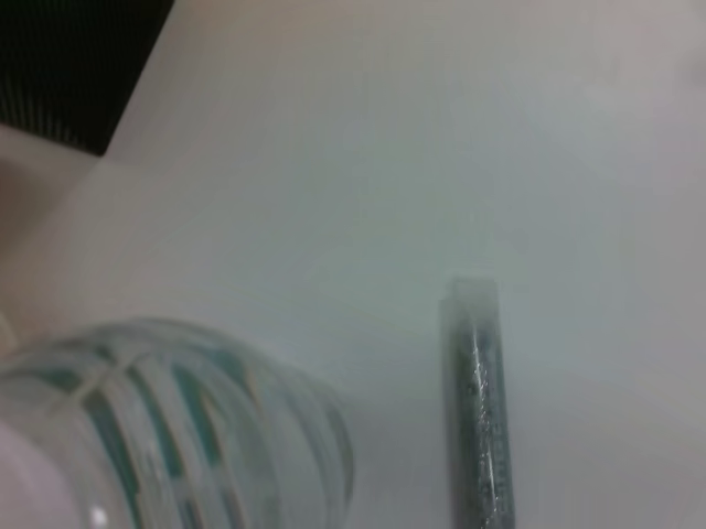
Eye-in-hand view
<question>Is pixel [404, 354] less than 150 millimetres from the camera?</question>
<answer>No.</answer>
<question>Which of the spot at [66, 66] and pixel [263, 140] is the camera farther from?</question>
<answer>pixel [263, 140]</answer>
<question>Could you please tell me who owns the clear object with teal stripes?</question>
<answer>I'm sorry, but the photo doesn't show who owns it.</answer>
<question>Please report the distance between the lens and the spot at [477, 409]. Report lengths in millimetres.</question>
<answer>207</answer>
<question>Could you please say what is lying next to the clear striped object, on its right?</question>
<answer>A slim, pen-like object</answer>
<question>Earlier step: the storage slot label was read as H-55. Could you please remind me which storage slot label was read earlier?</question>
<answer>H-55</answer>
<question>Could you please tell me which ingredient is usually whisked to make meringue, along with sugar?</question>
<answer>Egg whites</answer>
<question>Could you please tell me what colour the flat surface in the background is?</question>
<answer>It is a pale greyish white.</answer>
